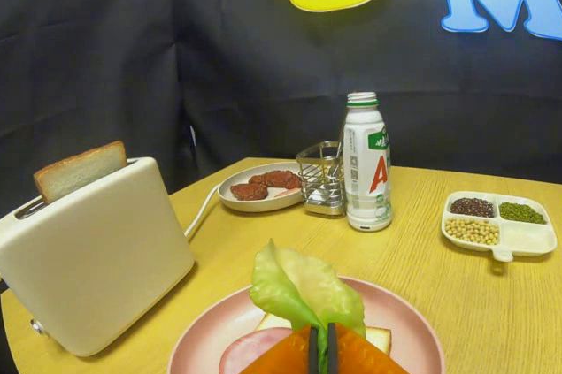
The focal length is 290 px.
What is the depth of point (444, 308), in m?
0.24
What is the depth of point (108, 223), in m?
0.21
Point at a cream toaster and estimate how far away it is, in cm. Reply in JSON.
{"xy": [90, 264], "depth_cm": 19.5}
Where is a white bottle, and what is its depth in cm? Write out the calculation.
Pixel: (366, 162)
Edge pixels: (343, 163), (389, 161)
Size in the image = √((389 − 343)² + (163 − 161)²) = 46 px
Real size ≈ 5.8 cm
Depth = focal length × real size ÷ size in the image = 290 × 5.8 ÷ 46 = 36.6 cm
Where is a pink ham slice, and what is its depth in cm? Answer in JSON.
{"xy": [247, 351], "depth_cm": 19.6}
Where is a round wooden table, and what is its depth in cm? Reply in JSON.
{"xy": [548, 308], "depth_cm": 21.1}
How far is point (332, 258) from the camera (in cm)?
34.3
